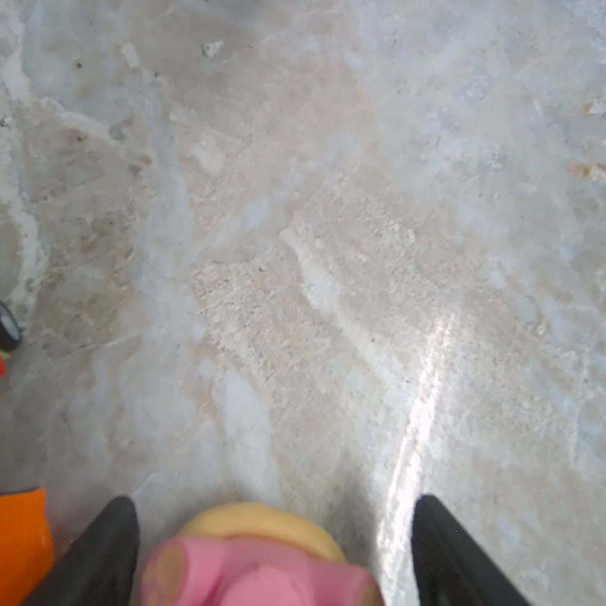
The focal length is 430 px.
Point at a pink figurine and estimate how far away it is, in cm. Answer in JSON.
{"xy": [241, 591], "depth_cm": 7.9}
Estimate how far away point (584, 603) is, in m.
0.113
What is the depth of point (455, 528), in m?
0.081
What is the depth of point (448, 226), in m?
0.146
